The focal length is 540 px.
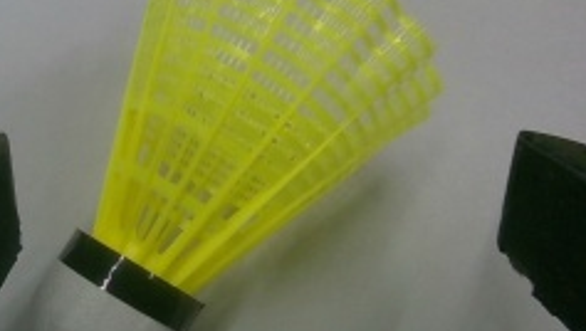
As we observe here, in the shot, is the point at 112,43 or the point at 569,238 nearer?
the point at 569,238

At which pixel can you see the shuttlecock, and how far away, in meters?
(223, 156), 0.088 meters

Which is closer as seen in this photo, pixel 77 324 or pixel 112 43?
pixel 77 324

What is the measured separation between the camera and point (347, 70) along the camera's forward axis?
0.293ft

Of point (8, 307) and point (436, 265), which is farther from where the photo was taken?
point (436, 265)

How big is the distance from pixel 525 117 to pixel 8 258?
0.135 m

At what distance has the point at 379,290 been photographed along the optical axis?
122 millimetres

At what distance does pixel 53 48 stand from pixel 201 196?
0.084m

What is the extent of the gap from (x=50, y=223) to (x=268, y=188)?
0.185 feet

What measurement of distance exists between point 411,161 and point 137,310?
0.083m

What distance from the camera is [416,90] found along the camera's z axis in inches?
3.98

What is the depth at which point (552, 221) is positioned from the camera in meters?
0.089

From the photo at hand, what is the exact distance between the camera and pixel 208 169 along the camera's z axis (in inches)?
3.45

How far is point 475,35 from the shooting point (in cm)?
17.3

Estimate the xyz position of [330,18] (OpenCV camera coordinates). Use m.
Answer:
(0.006, -0.024, 0.087)

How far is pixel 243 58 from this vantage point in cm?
8.6

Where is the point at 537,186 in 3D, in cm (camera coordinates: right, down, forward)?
(3.7, 0.3, 9.1)

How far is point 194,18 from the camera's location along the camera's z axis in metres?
0.088
